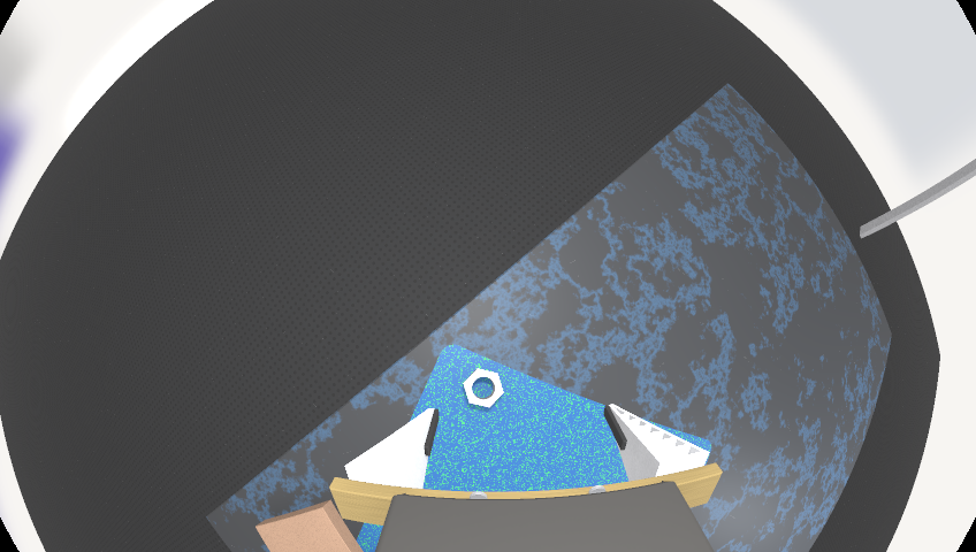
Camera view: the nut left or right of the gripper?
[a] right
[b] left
b
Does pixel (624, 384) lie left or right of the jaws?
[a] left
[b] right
b
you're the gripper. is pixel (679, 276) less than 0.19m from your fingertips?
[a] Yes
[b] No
b
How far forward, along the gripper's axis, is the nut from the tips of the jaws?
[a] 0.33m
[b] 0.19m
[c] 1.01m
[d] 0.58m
b
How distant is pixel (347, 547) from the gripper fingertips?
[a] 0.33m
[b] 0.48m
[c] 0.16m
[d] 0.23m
a
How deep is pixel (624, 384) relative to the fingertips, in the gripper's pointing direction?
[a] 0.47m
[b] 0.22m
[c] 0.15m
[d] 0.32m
b
